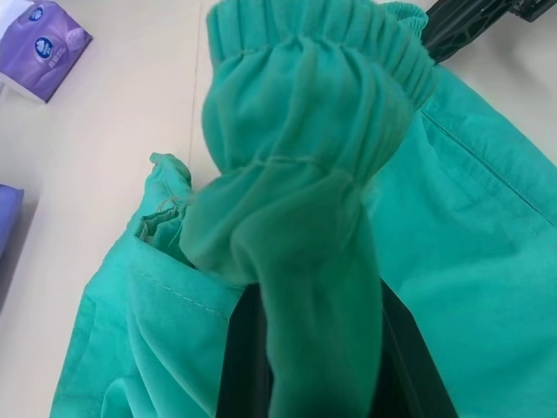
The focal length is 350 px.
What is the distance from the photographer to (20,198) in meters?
0.375

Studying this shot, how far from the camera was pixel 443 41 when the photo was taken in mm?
208

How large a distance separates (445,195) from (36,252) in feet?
1.245

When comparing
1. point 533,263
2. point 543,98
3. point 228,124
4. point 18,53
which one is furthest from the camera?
point 18,53

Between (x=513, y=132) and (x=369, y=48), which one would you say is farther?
(x=513, y=132)

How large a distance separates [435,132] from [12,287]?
0.404 m

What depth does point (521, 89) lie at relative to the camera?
0.672ft

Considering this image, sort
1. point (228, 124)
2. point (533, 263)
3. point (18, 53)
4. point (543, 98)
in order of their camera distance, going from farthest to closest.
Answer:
point (18, 53) > point (543, 98) > point (533, 263) > point (228, 124)

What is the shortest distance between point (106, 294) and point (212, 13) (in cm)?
18.6

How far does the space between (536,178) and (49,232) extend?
0.409m

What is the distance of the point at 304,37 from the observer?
70 millimetres

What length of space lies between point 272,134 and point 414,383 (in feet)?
0.169

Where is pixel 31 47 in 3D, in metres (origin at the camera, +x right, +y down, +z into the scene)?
(-0.336, -0.222, 0.461)

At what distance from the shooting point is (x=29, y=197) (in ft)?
1.304

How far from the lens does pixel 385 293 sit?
0.070 meters

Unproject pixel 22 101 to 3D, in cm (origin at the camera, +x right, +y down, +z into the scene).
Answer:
(-39.4, -16.8, 52.1)

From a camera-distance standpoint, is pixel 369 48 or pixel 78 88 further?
pixel 78 88

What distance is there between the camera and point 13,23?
46.1cm

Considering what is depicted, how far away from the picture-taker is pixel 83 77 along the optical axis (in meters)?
0.470

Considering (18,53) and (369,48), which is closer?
(369,48)

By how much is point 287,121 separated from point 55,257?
35.2 centimetres

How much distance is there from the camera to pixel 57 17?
47.0cm

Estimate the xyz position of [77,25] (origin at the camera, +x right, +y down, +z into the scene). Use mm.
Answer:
(-293, -269, 492)
